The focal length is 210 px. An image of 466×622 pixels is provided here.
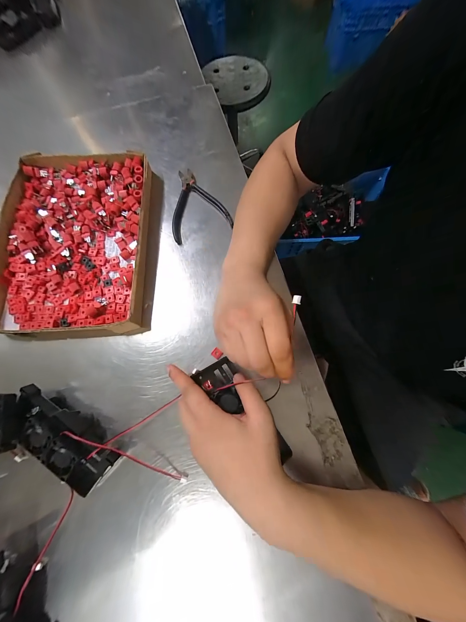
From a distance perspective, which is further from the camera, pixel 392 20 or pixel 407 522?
pixel 392 20

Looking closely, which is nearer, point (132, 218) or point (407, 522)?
point (407, 522)

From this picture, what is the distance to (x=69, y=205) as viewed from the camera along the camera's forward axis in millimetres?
374

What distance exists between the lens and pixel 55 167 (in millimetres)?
393

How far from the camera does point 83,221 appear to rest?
0.368 metres

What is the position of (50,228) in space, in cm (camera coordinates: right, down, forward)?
(-31.0, -14.0, 36.4)

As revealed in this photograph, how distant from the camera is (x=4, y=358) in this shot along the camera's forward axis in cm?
37.2

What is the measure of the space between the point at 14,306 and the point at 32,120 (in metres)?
0.818

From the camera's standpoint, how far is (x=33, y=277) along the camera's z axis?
0.344 m

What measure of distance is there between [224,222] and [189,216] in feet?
0.205

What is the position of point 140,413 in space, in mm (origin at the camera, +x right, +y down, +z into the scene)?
(-131, 145, 304)

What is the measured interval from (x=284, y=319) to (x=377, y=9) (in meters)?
2.376

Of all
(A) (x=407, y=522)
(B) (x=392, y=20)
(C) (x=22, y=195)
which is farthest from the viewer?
(B) (x=392, y=20)

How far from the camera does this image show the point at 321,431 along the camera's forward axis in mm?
288

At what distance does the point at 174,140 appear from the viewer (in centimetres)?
43.4

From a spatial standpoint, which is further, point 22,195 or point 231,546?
point 22,195

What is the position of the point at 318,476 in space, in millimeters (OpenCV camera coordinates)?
(113, 219, 284)

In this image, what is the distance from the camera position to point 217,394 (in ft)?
0.868

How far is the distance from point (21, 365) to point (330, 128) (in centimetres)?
100.9

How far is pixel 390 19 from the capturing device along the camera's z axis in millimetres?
1401

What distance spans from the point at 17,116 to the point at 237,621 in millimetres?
1324

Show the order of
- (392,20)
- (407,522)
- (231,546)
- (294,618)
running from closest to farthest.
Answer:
(407,522) → (294,618) → (231,546) → (392,20)

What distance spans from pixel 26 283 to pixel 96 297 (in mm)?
117
